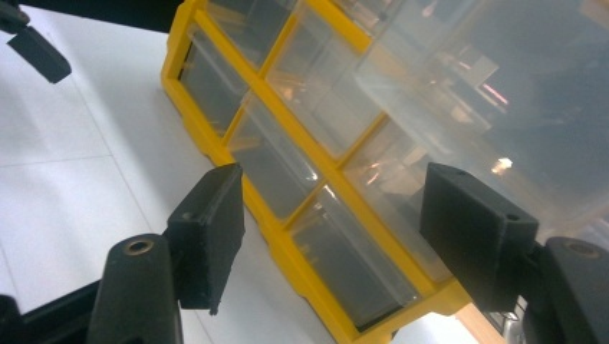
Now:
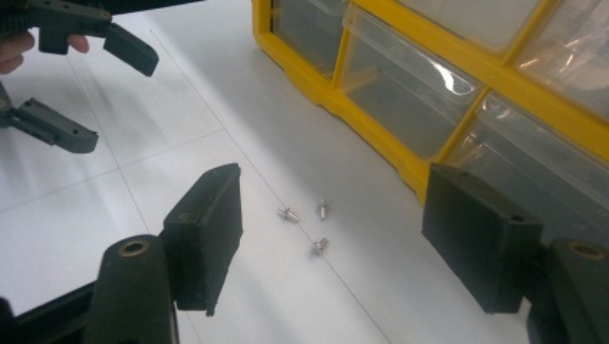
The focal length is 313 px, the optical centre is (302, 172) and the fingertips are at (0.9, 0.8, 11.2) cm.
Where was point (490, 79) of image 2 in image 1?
[328, 175]
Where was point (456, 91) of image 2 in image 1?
[307, 176]
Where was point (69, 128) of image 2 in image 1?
out of view
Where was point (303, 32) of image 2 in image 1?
[207, 92]
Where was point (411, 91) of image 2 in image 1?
[281, 163]
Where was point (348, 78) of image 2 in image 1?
[236, 140]
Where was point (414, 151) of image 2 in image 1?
[273, 211]
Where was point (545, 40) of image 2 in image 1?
[361, 159]
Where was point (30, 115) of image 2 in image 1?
out of view
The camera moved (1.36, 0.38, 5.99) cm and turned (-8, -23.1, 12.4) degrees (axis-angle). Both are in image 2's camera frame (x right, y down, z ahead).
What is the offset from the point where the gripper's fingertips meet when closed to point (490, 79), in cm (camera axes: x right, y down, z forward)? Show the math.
Match in image 1: (328, 175)
Lens distortion: small, but the shift is too small to rely on once the turn is undone
Depth by eye ≈ 17.5 cm
Right of the camera = (x - centre x) · depth / focal length = (490 - 302) · 17.5 / 313 = 10.5 cm
Down from the camera = (y - centre y) · depth / focal length = (79 - 172) · 17.5 / 313 = -5.2 cm
Offset = (right, down, depth) - fingertips = (10.5, -5.2, 17.5) - (0.9, 0.8, 11.2) = (9.6, -6.0, 6.3) cm
Between the fingers? no
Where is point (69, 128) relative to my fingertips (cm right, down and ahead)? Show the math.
Match in image 1: out of view, so can't triangulate
Depth by eye ≈ 18.9 cm
Right of the camera = (x - centre x) · depth / focal length = (69 - 302) · 18.9 / 313 = -14.1 cm
Down from the camera = (y - centre y) · depth / focal length = (128 - 172) · 18.9 / 313 = -2.7 cm
Offset = (right, down, depth) - fingertips = (-14.1, -2.7, 18.9) - (0.9, 0.8, 11.2) = (-15.0, -3.5, 7.7) cm
Between the fingers? no
